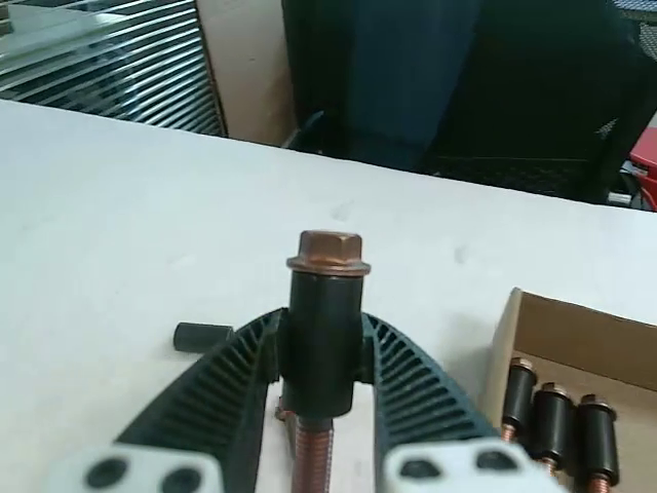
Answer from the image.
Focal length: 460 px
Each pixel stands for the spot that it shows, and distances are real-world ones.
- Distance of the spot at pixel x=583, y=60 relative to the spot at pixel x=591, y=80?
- 3.7 centimeters
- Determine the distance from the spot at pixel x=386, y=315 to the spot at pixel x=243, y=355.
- 21.8 centimeters
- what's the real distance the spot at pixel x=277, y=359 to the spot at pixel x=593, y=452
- 19.3 centimeters
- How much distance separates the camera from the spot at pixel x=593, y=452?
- 23.0 centimeters
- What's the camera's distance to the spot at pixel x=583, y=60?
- 55.4 centimeters
